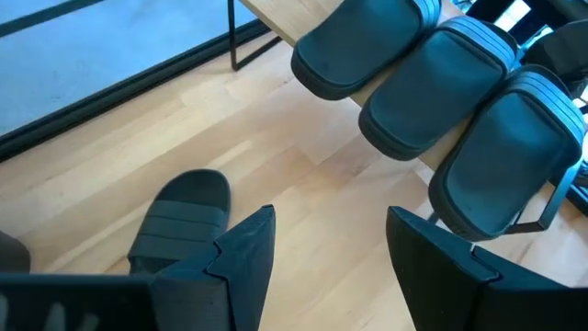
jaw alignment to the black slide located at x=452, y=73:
0.150 metres right, then 0.044 metres up.
